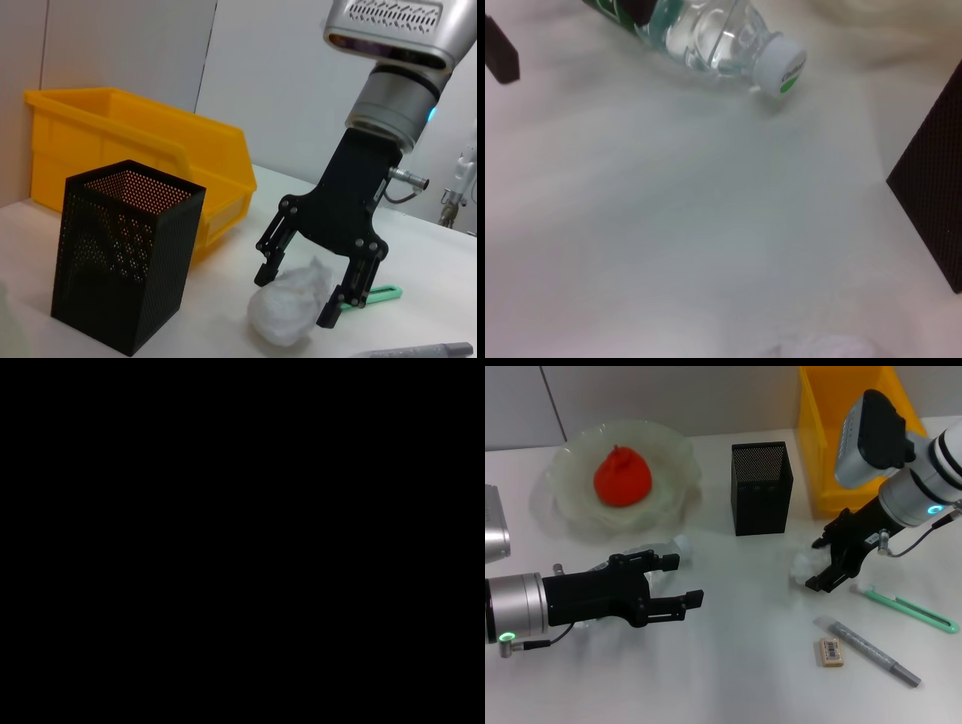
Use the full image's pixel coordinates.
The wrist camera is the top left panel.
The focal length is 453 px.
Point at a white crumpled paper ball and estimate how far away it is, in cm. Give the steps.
Position in the image: (290, 309)
Opposite edges: (256, 331), (331, 277)
Size in pixels = √((331 − 256)² + (331 − 277)²) = 92 px
Physical size ≈ 7.3 cm
Depth = focal length × physical size ÷ size in pixels = 453 × 7.3 ÷ 92 = 35.9 cm
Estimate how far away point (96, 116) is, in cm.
42.6
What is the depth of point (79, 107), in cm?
51.6
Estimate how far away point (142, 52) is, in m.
0.63
